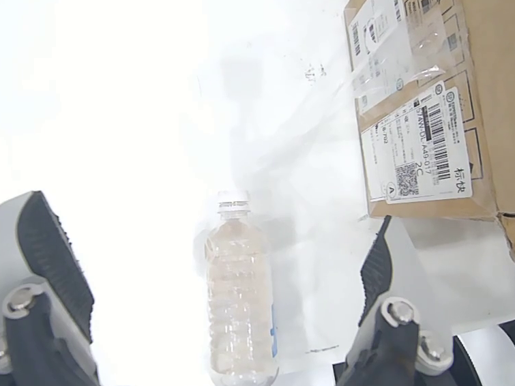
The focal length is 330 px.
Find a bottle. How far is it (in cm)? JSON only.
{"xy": [238, 266], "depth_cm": 28.5}
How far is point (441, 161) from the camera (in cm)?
23.2
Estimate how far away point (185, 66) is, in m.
0.349
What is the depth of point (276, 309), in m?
0.347
